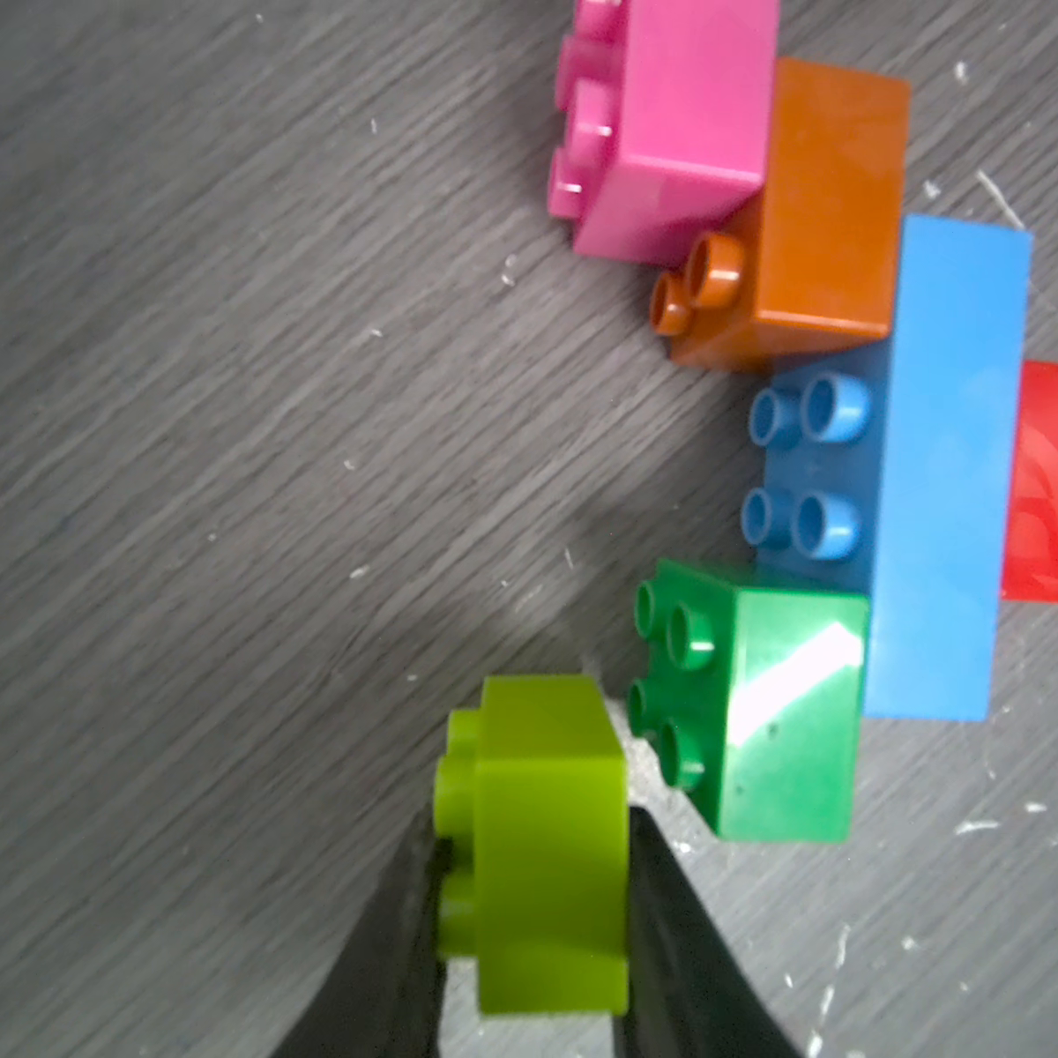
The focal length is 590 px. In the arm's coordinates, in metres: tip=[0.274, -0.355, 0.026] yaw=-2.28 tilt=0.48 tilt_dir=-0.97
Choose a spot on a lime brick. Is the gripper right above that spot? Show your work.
Lime brick: pixel (537, 853)
Where the gripper would land: (522, 844)
Gap right in the image ≈ -0.001 m
Gap up in the image ≈ 0.010 m
Image right, in the arm's axes = (cos(yaw), sin(yaw)) = (cos(-2.28), sin(-2.28)) = (-0.651, -0.759)
Image up, in the arm's axes = (-sin(yaw), cos(yaw)) = (0.759, -0.651)
Move = gap right × image right + gap up × image up = -0.001 × (-0.651, -0.759) + 0.010 × (0.759, -0.651) = (0.008, -0.006) m
New position = tip + move = (0.274, -0.355) + (0.008, -0.006) = (0.282, -0.361) m
Length of the move = √(0.008² + (-0.006)²) = 0.010 m
Lined up (within 0.02 m)? 0.010 < 0.02, so yes
